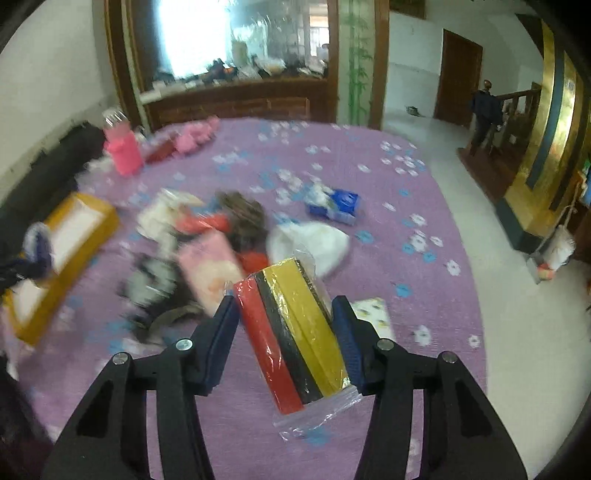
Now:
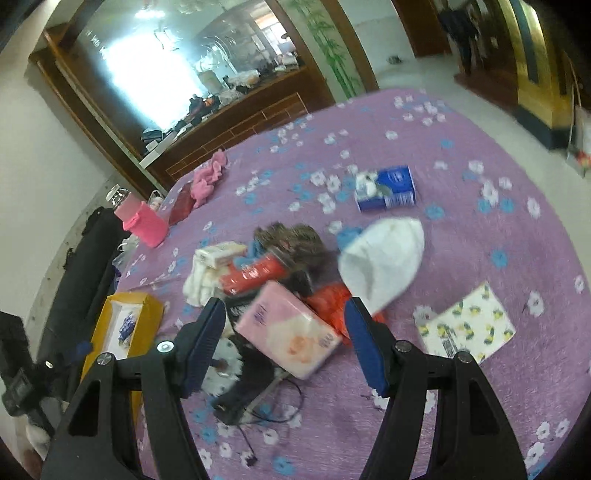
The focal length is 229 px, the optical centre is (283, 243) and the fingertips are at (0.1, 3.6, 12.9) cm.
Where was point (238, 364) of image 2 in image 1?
[166, 284]
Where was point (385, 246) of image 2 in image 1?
[310, 239]
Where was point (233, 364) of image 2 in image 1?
[161, 282]
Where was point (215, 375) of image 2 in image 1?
[142, 286]
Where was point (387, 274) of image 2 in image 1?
[300, 257]
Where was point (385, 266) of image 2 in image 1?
[302, 251]
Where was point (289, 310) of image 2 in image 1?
[222, 257]
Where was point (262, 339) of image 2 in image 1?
[193, 272]
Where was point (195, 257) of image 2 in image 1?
[161, 196]
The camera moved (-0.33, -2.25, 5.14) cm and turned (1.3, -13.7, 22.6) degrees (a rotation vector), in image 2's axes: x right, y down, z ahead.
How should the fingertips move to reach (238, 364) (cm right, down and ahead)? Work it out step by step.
In image 1: (166, 284)
Lens distortion: too large to triangulate
Estimated depth ≈ 16.0 cm
Right of the camera ≈ -3.5 cm
Down from the camera ≈ 9.6 cm
Offset = (right, down, depth) − fingertips = (-3.5, 9.6, 16.0) − (0.1, 3.6, 12.9) = (-3.6, 6.0, 3.1) cm
Between the fingers? no
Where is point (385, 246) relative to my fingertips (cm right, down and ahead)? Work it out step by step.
In image 1: (310, 239)
Lens distortion: small
Without the rotation = (310, 239) rotated by (-1.3, 13.7, -22.6) degrees = (364, 222)
Parallax in y = 222 − 246 = -24 px
Pixels from centre = 222 − 243 = -21 px
Depth = (focal length × move down − pixels from centre × move ahead) / parallax = (229 × (-2.25) − (-21) × 5.14) / (-24) = (-515.25 − (-107.94)) / (-24) = -407.31 / (-24) = 17.0 cm
Right of the camera ≈ 8.2 cm
Down from the camera ≈ 0.3 cm
Offset = (right, down, depth) − fingertips = (8.2, 0.3, 17.0) − (0.1, 3.6, 12.9) = (8.1, -3.3, 4.1) cm
Between the fingers? no
